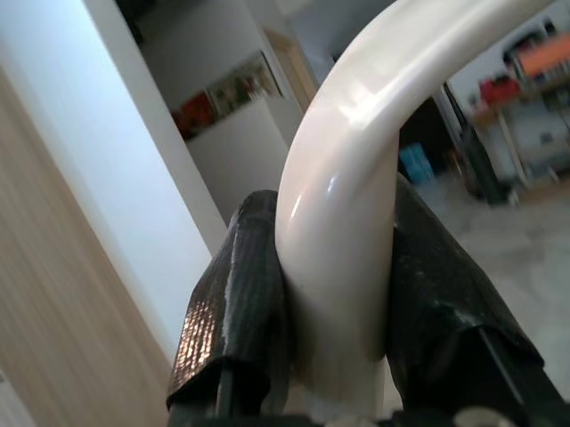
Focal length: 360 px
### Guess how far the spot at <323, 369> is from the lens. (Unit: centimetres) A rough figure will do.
approx. 7 cm

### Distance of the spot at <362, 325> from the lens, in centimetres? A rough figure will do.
approx. 6 cm

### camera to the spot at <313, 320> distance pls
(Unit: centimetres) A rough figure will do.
approx. 6 cm

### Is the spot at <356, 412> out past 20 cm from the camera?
no

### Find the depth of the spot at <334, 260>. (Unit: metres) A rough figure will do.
approx. 0.06 m

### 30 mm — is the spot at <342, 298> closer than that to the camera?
no

